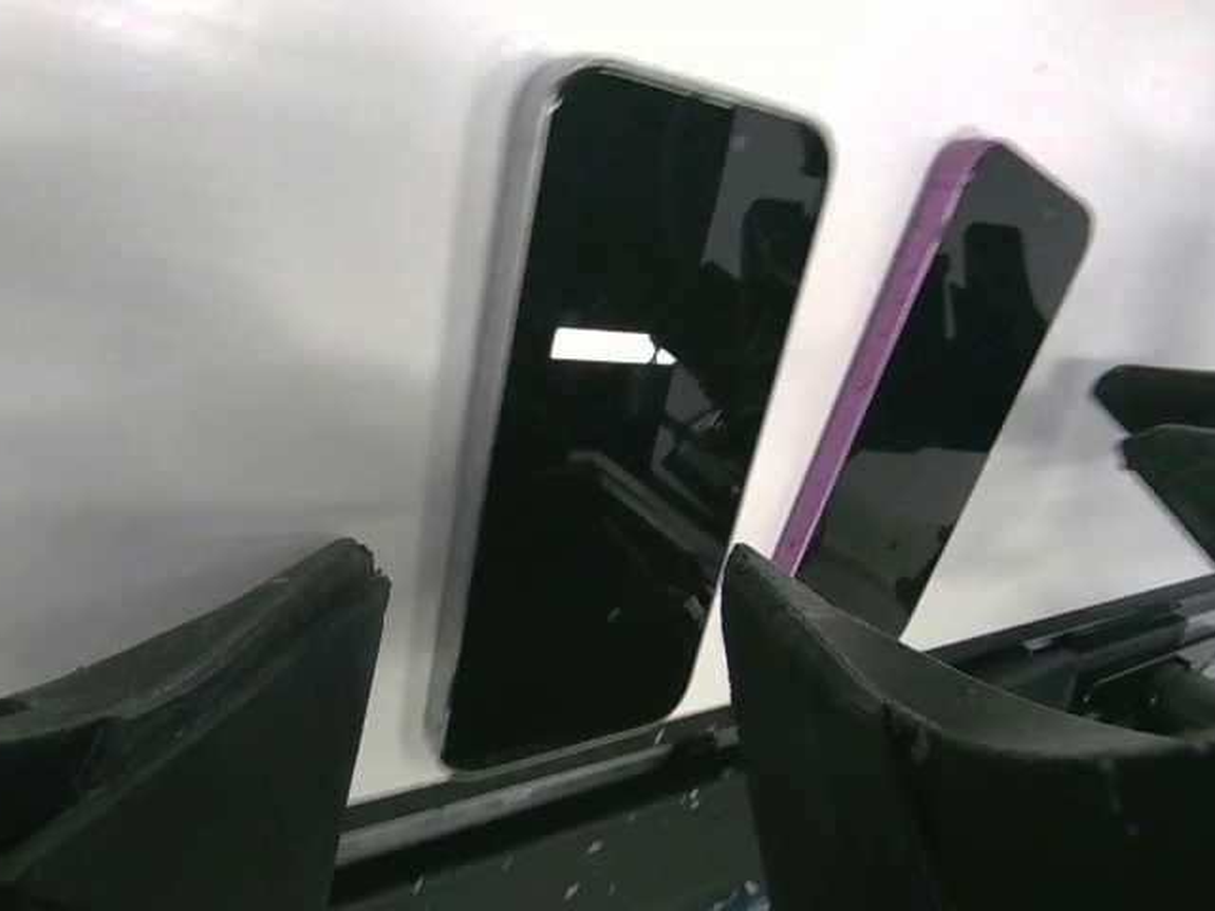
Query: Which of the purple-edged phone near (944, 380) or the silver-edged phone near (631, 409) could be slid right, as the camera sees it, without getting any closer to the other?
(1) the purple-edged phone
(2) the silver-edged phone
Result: 1
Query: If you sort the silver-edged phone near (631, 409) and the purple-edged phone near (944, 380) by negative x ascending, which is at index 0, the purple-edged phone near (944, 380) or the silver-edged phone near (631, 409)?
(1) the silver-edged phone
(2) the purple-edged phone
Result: 2
